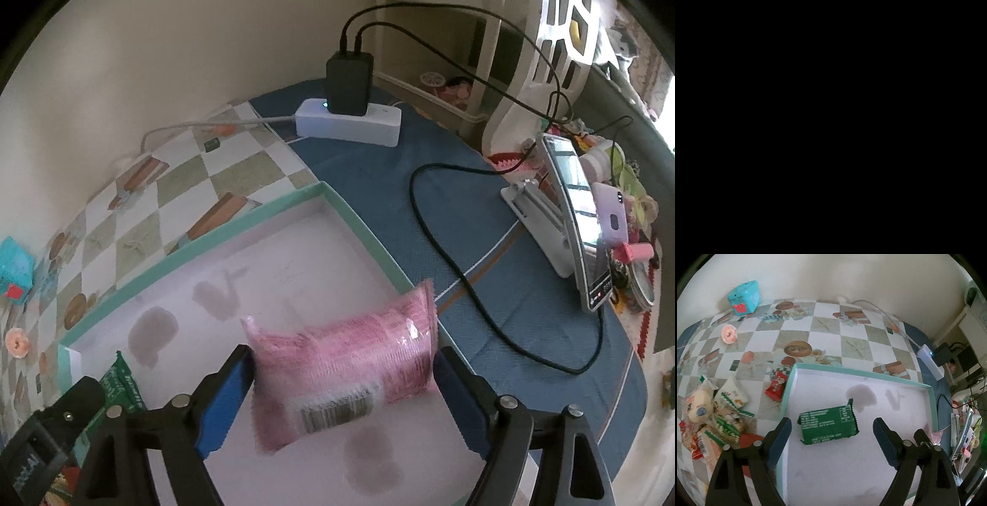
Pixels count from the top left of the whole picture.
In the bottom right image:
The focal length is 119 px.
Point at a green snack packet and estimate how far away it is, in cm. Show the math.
Position in the image: (829, 425)
Endpoints: (824, 408), (830, 440)
Size in the image = √((830 - 824)² + (440 - 408)²) = 33 px
True size ≈ 4.0 cm
Depth = focal length × true size / size in the image = 119 × 4.0 / 33 = 14.4 cm
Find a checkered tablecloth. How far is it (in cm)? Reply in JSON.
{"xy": [824, 326], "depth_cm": 24.2}
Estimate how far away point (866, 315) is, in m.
0.282
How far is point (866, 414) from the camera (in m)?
0.181
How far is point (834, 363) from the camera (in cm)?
20.7
